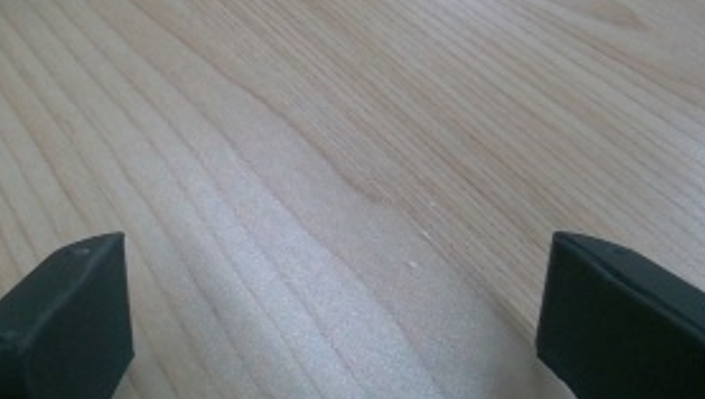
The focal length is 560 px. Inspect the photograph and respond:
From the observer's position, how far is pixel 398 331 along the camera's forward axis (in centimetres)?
10.9

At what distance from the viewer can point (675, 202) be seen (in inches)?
5.15

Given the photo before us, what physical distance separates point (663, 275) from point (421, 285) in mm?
47

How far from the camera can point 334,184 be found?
0.126 metres

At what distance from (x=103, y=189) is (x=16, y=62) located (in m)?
0.051

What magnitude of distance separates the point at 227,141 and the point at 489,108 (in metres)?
0.065

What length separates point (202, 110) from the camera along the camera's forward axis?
135 mm

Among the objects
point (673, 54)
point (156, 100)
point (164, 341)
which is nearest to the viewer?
point (164, 341)

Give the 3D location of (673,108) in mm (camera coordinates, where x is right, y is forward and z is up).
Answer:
(78, 146, 22)

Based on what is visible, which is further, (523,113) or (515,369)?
(523,113)

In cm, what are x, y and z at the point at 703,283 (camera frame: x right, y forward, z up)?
(7.1, 12.1, -1.7)

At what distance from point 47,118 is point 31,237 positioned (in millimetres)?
34

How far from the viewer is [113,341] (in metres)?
0.078

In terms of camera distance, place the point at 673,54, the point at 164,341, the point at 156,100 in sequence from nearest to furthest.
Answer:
the point at 164,341 → the point at 156,100 → the point at 673,54

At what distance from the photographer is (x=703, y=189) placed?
0.133m

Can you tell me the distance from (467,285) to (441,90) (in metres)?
0.053

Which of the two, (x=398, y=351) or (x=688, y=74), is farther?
(x=688, y=74)

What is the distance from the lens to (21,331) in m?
0.057

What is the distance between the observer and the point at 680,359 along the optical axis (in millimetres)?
68

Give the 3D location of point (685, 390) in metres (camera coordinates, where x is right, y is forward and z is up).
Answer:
(0.038, 0.067, -0.022)

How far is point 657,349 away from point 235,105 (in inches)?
4.03

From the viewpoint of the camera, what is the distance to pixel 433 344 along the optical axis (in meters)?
0.108

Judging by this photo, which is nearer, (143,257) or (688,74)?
(143,257)
